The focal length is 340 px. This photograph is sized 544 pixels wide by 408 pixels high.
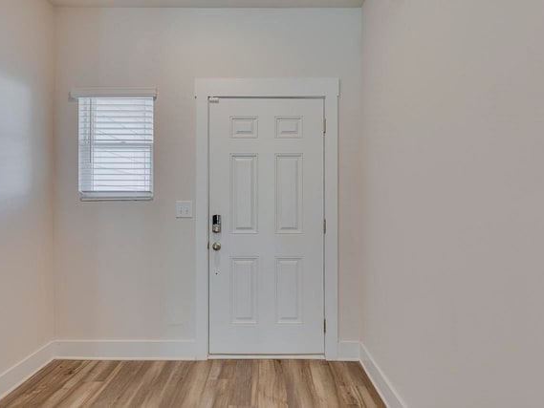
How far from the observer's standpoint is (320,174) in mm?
2644

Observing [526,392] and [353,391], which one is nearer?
[526,392]

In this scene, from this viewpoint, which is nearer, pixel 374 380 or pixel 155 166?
pixel 374 380

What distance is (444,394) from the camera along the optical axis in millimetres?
1421

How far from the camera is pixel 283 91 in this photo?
264 cm

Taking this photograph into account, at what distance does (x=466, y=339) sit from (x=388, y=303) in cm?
80

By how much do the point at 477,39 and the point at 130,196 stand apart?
2404mm

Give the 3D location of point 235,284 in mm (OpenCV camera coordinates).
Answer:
(-280, 621, 2668)

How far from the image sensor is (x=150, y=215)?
2683mm

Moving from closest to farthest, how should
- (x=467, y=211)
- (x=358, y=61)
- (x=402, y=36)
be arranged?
(x=467, y=211)
(x=402, y=36)
(x=358, y=61)

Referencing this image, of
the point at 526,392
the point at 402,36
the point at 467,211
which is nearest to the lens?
the point at 526,392

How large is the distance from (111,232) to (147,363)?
103cm

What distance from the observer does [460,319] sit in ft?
4.29

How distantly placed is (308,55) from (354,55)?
36cm

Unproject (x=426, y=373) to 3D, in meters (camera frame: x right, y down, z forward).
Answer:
(0.72, 0.79, 1.57)

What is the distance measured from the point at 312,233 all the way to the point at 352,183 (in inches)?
19.5

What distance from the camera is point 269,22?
2.66 meters

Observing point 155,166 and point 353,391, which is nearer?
point 353,391

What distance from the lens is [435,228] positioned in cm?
150

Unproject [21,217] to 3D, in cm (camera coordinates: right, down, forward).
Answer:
(-171, 9, 239)

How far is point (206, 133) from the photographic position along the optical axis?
2.66 metres

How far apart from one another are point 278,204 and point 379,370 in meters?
1.33

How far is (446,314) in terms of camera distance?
4.62ft
